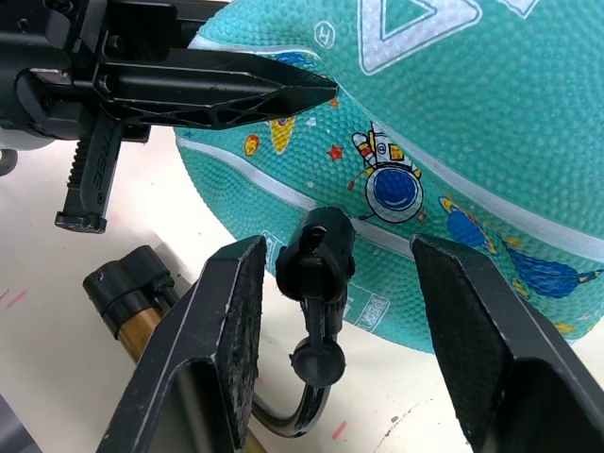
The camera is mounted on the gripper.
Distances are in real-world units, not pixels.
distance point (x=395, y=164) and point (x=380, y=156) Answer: Around 0.006 m.
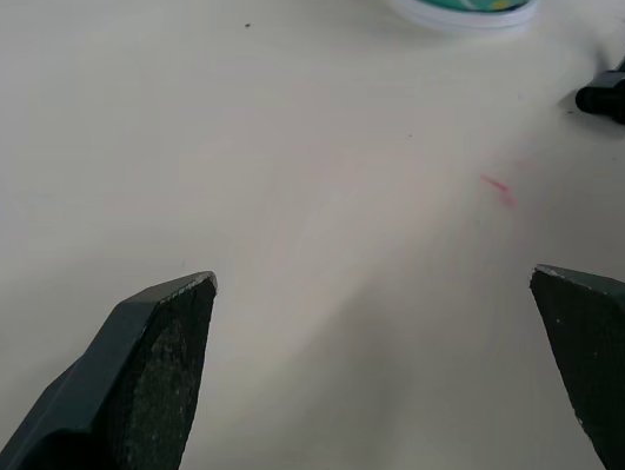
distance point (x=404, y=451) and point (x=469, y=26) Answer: Around 0.285 m.
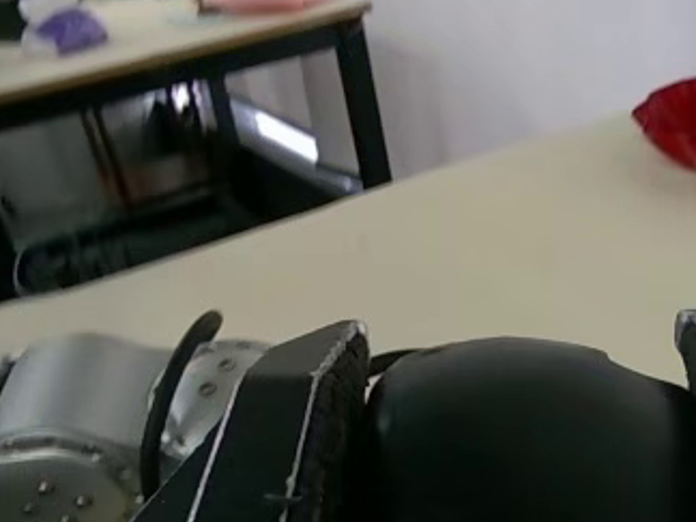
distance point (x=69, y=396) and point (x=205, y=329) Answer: Around 0.050 m.
